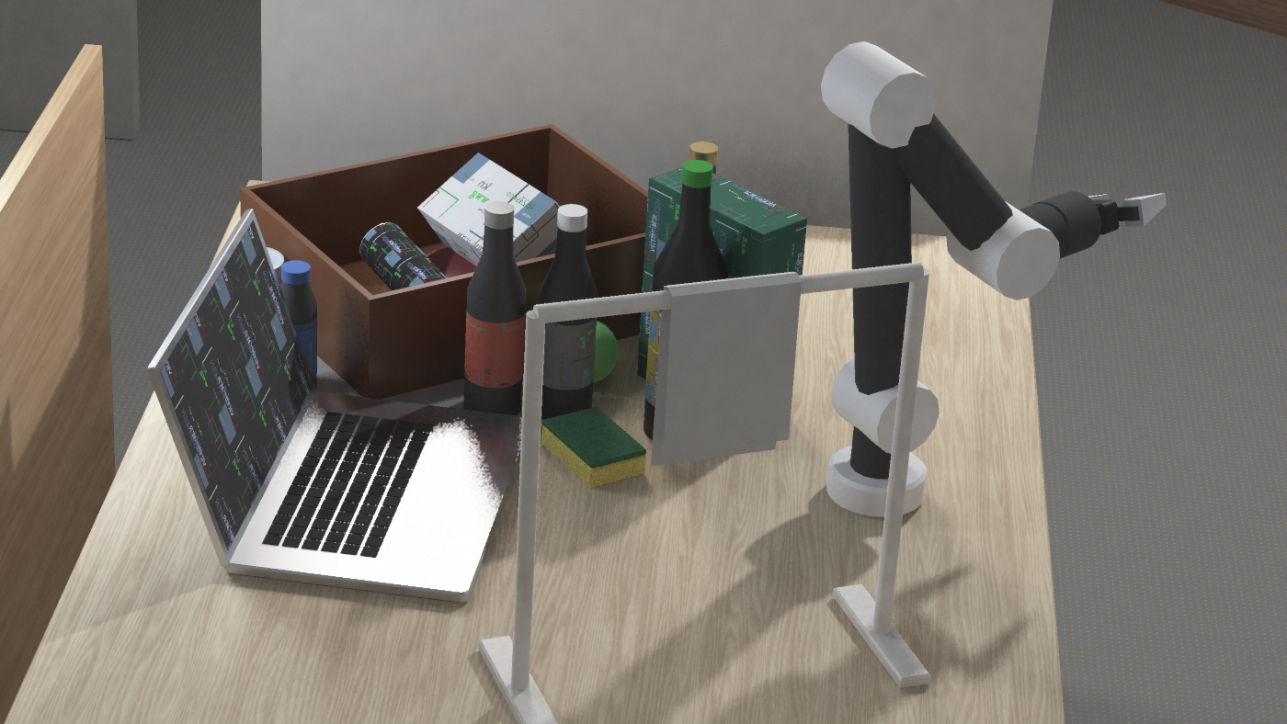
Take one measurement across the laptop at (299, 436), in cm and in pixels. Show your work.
True size: about 36.7 cm
Opposite edges: (167, 335), (478, 574)
Size in pixels = sqrt((478 - 167)^2 + (574 - 335)^2) = 392 px
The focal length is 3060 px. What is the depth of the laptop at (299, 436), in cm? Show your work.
Depth = focal length * true size / size in pixels = 3060 * 36.7 / 392 = 286.5 cm
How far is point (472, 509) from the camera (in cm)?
298.5
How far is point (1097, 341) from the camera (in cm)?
494.2
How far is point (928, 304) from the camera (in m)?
3.460
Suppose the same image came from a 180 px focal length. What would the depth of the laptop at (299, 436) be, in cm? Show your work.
Depth = focal length * true size / size in pixels = 180 * 36.7 / 392 = 16.9 cm
